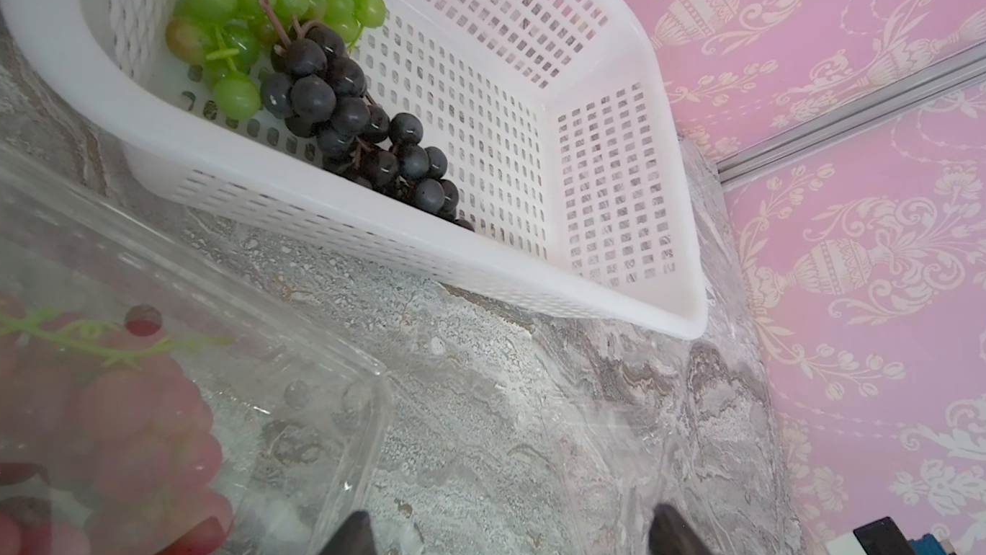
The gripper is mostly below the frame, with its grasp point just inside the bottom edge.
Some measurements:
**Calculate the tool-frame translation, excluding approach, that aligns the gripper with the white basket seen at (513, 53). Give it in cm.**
left: 0.1 centimetres and up: 4.6 centimetres

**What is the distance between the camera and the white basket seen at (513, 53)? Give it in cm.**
approximately 40.3 centimetres

